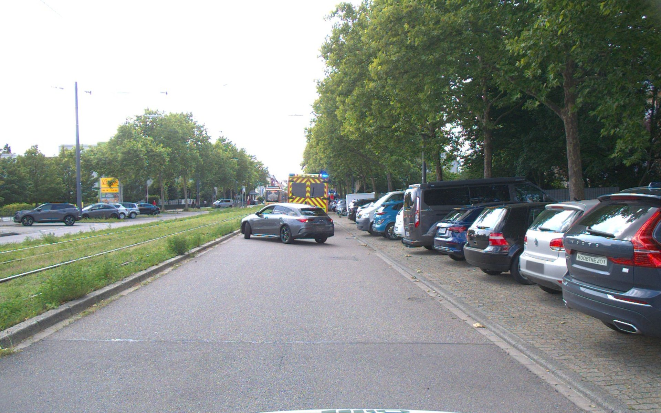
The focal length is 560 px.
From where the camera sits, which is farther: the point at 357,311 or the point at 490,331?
the point at 357,311

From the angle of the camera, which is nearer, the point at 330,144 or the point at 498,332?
the point at 498,332

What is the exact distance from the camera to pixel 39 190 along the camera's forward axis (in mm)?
53299

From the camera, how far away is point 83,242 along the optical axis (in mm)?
19977

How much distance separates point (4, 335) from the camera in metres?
5.81

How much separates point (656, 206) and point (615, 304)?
94cm

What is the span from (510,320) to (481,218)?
14.2 feet

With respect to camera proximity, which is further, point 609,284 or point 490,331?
point 490,331

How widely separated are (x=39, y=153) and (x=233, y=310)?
180 feet

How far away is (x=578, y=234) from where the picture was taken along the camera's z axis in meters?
5.93

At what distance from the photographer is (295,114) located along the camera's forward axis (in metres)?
47.7

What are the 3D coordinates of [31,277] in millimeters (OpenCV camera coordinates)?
(-5953, 1385, 10883)

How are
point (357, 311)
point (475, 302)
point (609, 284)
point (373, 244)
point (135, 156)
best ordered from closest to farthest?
point (609, 284)
point (357, 311)
point (475, 302)
point (373, 244)
point (135, 156)

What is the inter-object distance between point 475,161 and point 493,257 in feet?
88.2

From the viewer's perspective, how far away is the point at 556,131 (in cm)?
2938

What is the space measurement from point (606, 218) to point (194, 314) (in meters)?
5.33

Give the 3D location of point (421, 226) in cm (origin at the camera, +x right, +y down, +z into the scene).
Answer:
(250, 66, 1623)

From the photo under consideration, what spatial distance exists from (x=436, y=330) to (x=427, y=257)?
861 cm

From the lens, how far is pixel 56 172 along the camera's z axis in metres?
55.8

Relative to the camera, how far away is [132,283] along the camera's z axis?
9.80 m

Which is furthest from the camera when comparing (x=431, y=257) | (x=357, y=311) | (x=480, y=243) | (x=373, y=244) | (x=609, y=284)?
(x=373, y=244)

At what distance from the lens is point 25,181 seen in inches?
2086

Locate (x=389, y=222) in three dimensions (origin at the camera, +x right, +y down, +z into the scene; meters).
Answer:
(2.16, 0.75, 22.61)
